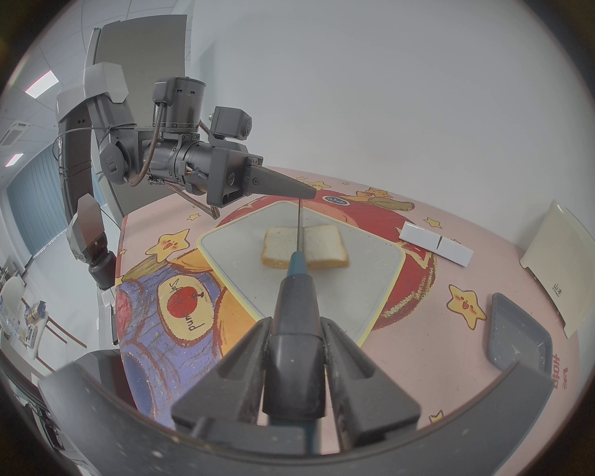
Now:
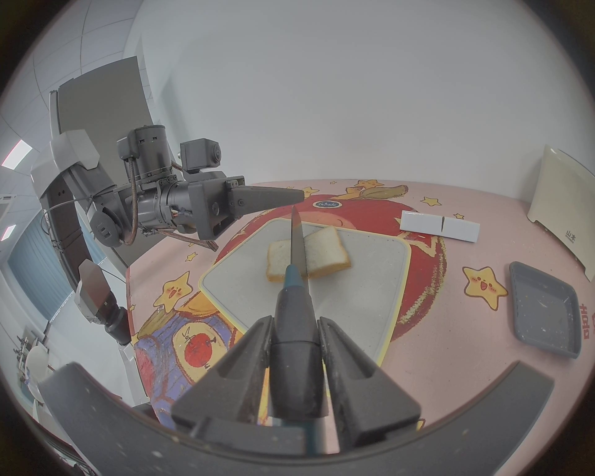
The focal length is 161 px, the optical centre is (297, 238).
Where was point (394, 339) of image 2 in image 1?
[375, 329]
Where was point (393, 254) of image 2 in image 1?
[388, 256]
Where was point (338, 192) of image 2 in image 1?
[348, 192]
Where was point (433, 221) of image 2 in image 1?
[431, 237]
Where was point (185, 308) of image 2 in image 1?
[178, 261]
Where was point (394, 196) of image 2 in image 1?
[400, 210]
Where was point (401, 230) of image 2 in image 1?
[399, 239]
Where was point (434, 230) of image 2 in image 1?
[429, 246]
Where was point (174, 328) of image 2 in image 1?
[162, 277]
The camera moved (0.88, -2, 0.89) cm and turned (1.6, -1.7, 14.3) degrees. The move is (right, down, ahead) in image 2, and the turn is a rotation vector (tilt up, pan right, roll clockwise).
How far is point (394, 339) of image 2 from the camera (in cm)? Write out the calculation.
In image 1: (375, 329)
Lens distortion: too large to triangulate
Depth ≈ 10.2 cm
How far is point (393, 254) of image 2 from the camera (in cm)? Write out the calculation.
In image 1: (388, 256)
Lens distortion: too large to triangulate
Depth ≈ 16.9 cm
